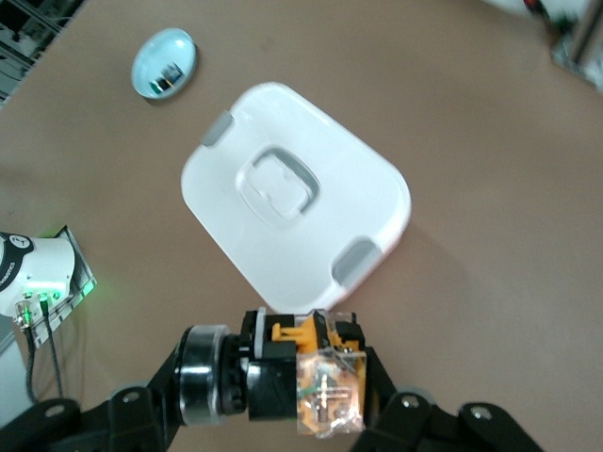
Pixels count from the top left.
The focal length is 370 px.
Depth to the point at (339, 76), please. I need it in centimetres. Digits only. 69.9
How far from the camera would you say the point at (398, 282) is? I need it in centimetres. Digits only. 56.8
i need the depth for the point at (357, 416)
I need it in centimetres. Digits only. 12.3
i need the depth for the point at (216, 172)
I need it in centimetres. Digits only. 55.6
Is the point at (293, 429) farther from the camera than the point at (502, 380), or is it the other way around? point at (293, 429)
